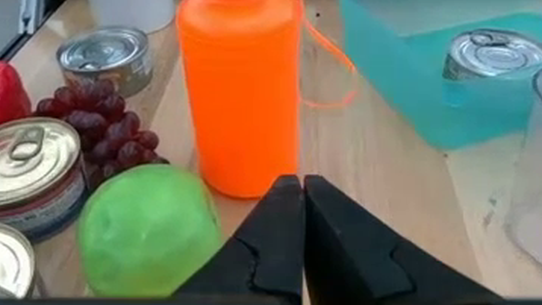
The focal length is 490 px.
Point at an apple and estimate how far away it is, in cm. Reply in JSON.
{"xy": [146, 228], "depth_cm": 24.2}
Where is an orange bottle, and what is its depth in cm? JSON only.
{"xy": [241, 49], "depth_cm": 27.1}
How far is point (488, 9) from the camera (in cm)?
53.0
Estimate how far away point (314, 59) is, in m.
0.486
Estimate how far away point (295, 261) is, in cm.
6.7
